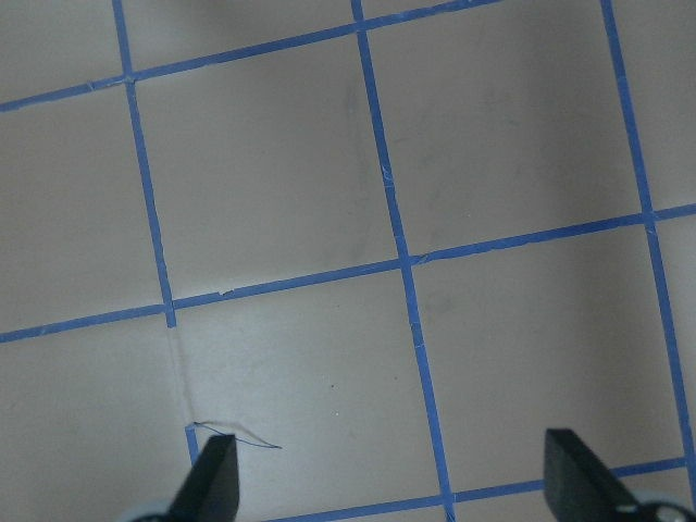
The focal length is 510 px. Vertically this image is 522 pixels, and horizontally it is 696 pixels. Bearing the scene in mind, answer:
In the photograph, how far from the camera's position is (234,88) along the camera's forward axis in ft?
1.683

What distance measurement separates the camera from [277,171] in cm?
51.1

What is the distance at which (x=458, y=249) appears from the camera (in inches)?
19.69

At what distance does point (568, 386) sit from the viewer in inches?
19.48

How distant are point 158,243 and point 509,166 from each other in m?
0.362

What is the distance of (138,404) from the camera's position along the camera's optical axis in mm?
525

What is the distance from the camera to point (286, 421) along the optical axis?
515 mm

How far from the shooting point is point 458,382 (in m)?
0.502

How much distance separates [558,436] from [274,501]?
44.9cm

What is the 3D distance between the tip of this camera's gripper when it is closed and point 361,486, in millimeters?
389

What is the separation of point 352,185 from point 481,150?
130mm

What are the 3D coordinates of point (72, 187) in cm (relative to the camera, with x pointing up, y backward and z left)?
(7.7, -52.6, 29.0)

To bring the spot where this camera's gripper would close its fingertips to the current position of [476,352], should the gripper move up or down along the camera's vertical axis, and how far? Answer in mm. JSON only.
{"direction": "down", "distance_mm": 33}

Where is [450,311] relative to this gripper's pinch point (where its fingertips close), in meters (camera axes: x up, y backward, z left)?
(0.008, -0.342, -0.088)

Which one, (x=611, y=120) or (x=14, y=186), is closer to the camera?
(x=611, y=120)

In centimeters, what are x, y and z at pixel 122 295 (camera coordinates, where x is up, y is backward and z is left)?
(-3.6, -52.4, 23.6)

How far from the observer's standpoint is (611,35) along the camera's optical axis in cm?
48.7

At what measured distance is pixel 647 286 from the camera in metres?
0.488

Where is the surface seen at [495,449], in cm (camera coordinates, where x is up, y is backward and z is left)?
(-18.7, -50.1, -14.4)

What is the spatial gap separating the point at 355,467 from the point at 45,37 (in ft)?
1.800

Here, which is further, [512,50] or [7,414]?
[7,414]

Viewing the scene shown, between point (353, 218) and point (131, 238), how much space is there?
0.232m

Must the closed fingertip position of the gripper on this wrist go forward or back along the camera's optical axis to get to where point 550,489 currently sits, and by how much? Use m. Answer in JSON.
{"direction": "back", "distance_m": 0.020}

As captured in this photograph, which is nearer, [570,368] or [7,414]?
[570,368]

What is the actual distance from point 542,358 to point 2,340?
1.834 feet
